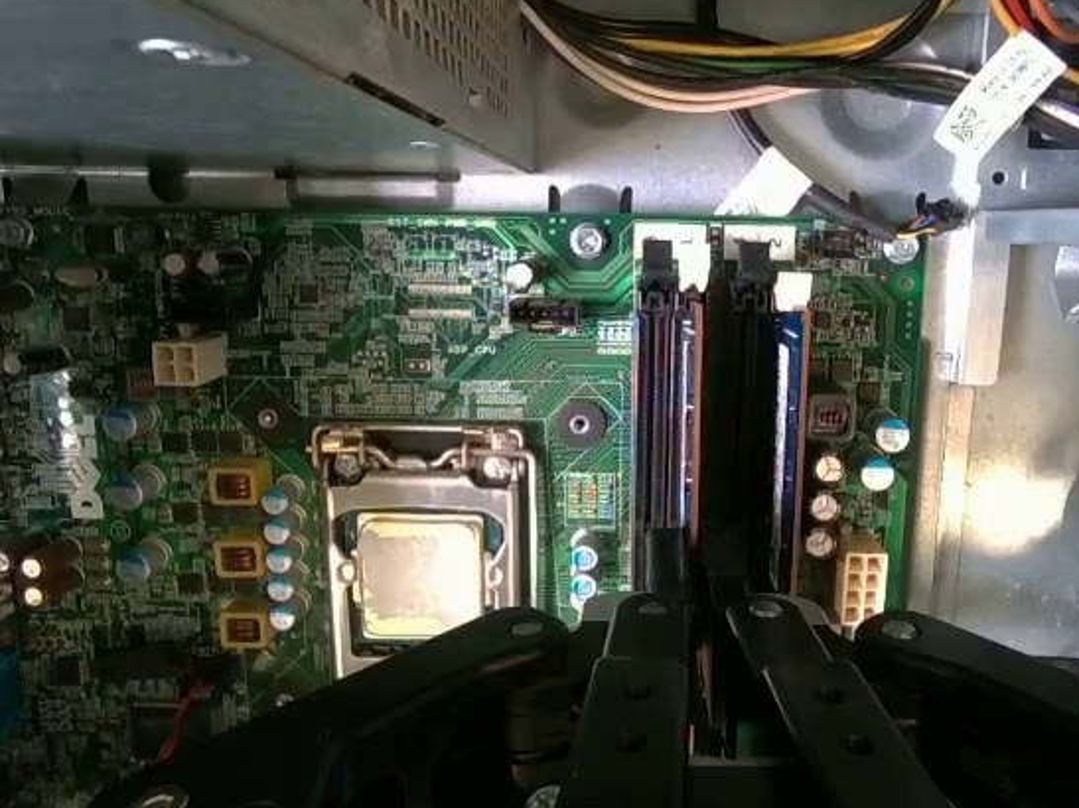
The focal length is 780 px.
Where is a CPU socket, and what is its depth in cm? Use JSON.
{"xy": [431, 517], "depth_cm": 18.6}
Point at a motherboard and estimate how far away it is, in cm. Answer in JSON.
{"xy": [312, 438], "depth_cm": 18.3}
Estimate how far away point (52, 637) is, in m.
0.196
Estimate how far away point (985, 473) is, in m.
0.207
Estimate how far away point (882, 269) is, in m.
0.182
